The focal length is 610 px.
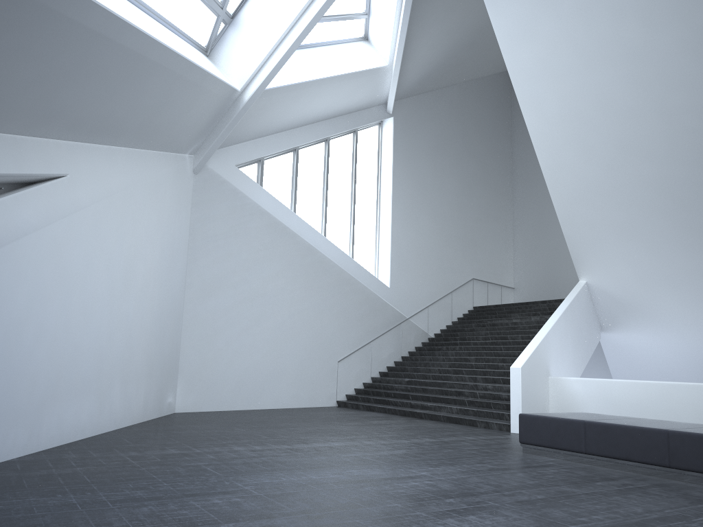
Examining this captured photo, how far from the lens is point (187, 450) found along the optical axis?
26.6 ft

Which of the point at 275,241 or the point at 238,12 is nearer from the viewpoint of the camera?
the point at 238,12

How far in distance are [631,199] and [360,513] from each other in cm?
1087

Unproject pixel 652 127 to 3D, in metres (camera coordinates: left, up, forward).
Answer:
(-5.71, 2.57, 11.54)

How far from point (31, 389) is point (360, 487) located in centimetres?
424

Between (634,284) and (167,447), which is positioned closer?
(167,447)

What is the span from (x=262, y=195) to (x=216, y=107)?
3.63m

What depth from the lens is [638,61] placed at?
10.7 meters

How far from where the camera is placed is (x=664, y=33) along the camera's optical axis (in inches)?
393

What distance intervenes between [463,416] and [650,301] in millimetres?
6180

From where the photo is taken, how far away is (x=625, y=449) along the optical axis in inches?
301

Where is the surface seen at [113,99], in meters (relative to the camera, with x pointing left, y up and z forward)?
(3.39, 2.33, 8.67)

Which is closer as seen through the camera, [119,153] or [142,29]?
[142,29]

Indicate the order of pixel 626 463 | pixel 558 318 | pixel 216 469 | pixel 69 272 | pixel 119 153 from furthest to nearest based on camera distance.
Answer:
pixel 558 318 → pixel 119 153 → pixel 69 272 → pixel 626 463 → pixel 216 469

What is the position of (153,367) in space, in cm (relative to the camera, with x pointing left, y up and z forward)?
(391, -205, 1202)

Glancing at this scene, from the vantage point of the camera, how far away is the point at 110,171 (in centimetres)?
976

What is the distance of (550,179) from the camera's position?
1477cm

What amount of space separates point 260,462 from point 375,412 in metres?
8.76

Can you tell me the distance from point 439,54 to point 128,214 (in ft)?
42.4

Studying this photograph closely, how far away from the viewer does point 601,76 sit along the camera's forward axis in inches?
453

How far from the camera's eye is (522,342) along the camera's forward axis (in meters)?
17.1

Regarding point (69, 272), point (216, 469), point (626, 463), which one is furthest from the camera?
point (69, 272)

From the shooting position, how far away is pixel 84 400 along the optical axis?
29.1 ft
